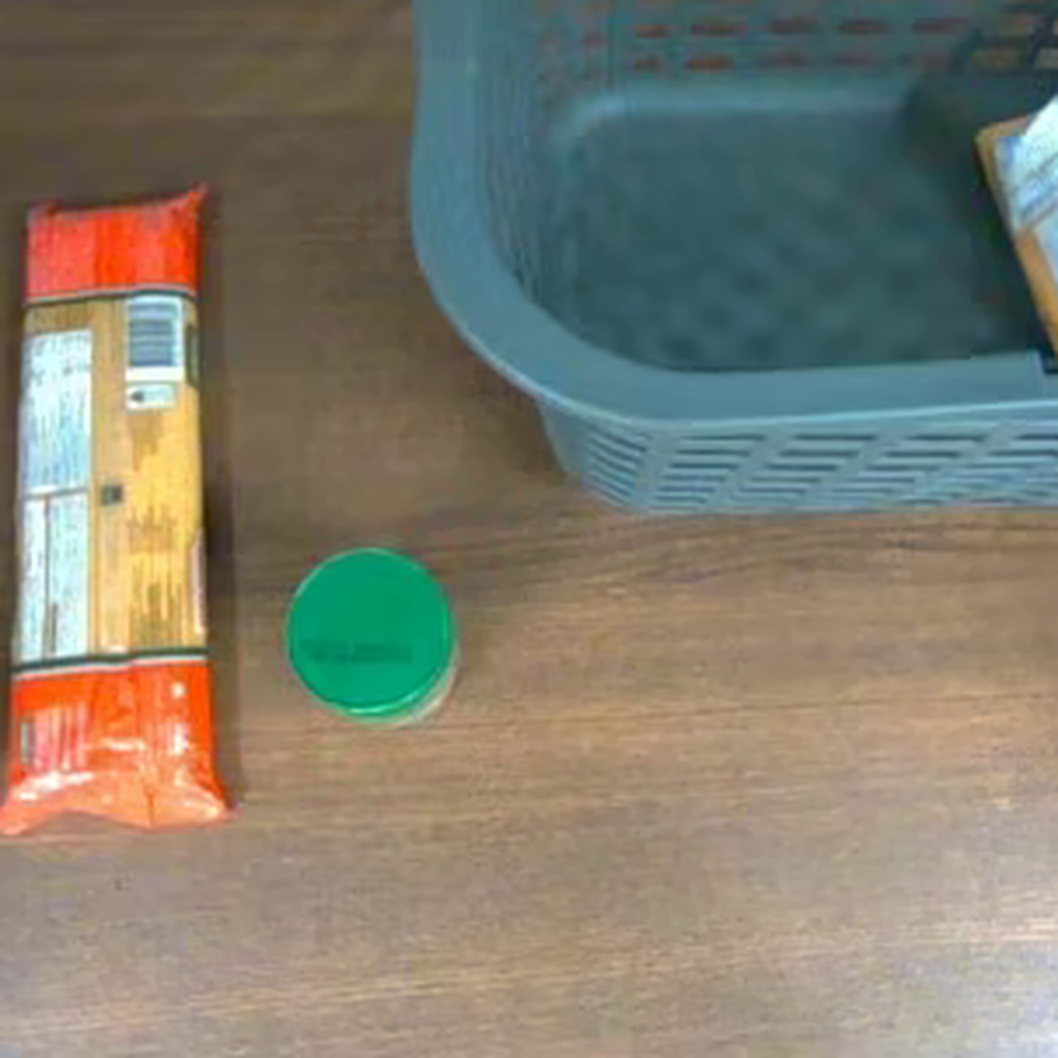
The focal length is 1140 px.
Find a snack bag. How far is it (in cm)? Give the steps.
Location: (109, 640)
Endpoints: (90, 211), (111, 818)
Size in pixels = sqrt((111 - 90)^2 + (818 - 211)^2) = 607 px
Real size: about 29.3 cm
Distance = focal length * real size / size in pixels = 1140 * 29.3 / 607 = 55.0 cm
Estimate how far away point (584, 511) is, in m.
0.552
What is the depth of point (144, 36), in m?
0.642
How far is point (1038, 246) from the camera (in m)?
0.521
